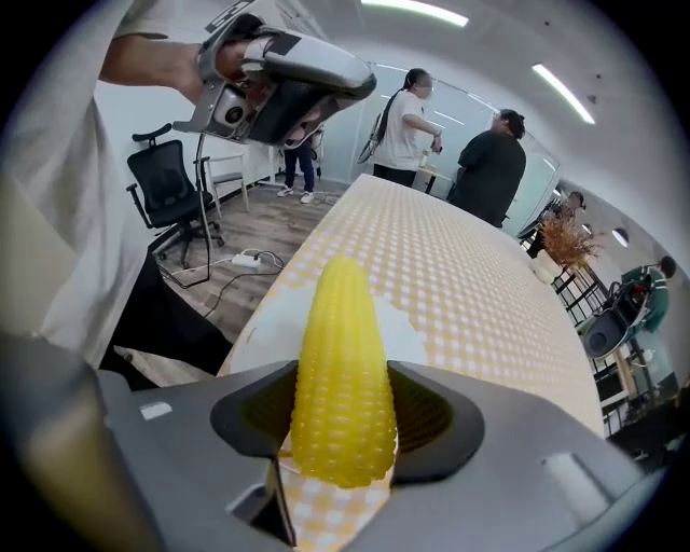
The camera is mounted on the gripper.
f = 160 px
The plate located at 261,327 closer than pixel 201,246?
Answer:
Yes.
Depth comparison between pixel 240,197 and pixel 443,183: which is farther?
Answer:
Pixel 443,183.
For this image, determine the depth of pixel 315,139. In centimetres, please. No need to be exact. Spell it out.
Answer:
One hundred sixty-four centimetres.
